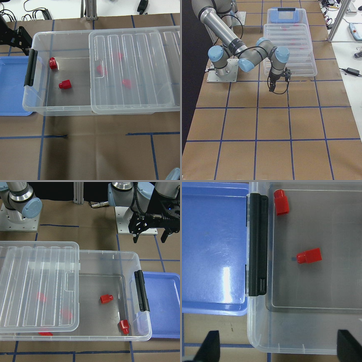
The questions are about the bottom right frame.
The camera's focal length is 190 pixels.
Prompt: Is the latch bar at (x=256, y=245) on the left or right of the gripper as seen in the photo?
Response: Left, no doubt.

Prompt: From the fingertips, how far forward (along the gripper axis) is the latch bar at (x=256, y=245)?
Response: About 18 centimetres.

